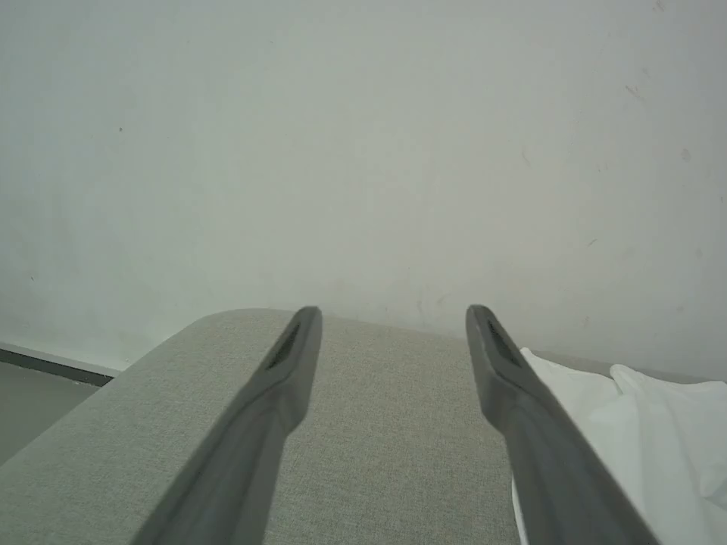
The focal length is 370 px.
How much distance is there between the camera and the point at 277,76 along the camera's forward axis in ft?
1.767

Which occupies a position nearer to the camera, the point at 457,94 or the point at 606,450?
the point at 606,450

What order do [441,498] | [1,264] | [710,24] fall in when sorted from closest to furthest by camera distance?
[441,498]
[710,24]
[1,264]

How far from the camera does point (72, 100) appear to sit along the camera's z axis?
644 millimetres

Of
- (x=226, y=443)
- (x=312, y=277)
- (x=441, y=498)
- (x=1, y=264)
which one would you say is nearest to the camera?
(x=226, y=443)

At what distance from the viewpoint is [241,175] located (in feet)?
2.021

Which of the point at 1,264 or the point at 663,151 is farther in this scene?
the point at 1,264

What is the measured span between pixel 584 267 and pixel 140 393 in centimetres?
56.5

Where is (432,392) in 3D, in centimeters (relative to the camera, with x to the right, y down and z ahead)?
(6.8, 11.8, 36.5)

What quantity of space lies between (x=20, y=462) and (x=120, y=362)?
63.8 centimetres

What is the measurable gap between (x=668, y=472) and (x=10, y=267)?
1.157 metres

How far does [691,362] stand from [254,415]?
706 mm

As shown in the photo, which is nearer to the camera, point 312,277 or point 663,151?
point 663,151

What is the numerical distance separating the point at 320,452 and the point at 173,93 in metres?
0.568

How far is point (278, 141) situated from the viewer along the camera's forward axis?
0.577 meters

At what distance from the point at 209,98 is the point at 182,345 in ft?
1.204

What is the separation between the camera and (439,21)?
1.483ft

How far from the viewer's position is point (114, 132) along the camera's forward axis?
0.646 metres

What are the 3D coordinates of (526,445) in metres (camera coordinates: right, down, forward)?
(0.029, 0.030, 0.063)

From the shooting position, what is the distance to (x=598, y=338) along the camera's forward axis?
0.552m

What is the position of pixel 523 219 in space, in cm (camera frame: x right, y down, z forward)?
(23.1, -7.7, 51.6)

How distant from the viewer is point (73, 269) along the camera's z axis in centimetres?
79.7

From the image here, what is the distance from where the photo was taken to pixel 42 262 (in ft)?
2.672
